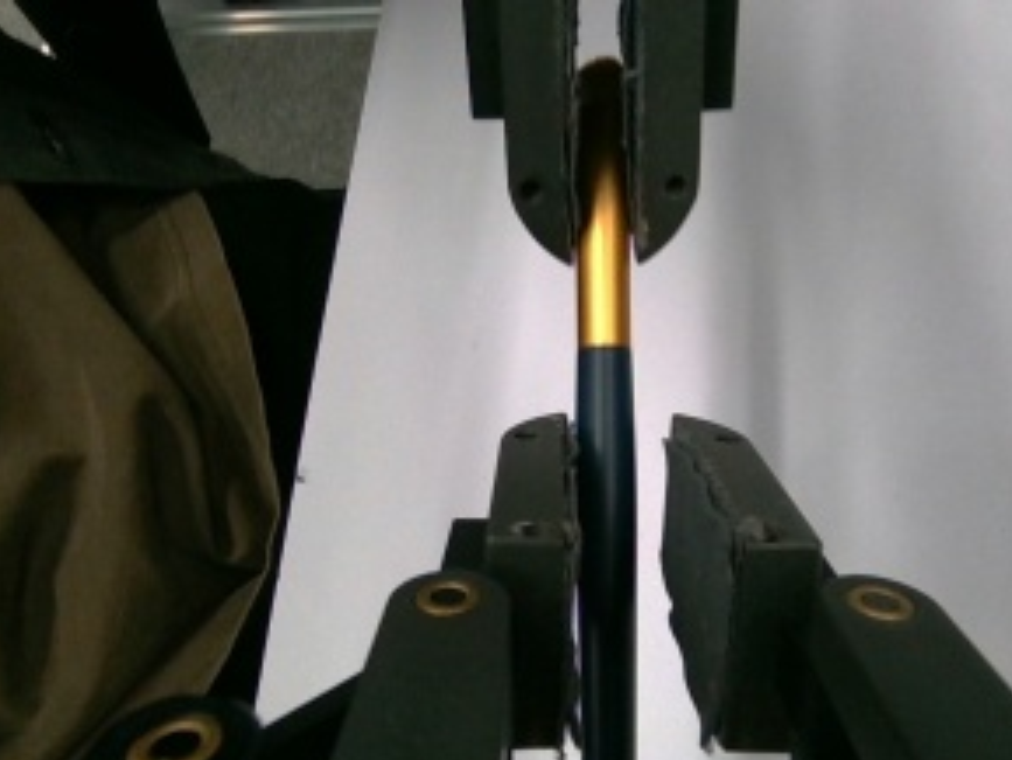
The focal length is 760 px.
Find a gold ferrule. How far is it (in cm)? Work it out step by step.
Location: (600, 138)
Opposite edges: (604, 61), (604, 344)
Apparent size = 344 − 61 = 283 px
Actual size ≈ 3.4 cm
Depth = focal length × actual size ÷ apparent size = 760 × 3.4 ÷ 283 = 9.1 cm
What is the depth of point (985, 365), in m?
0.189
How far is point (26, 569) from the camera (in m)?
0.261
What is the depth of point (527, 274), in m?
0.214
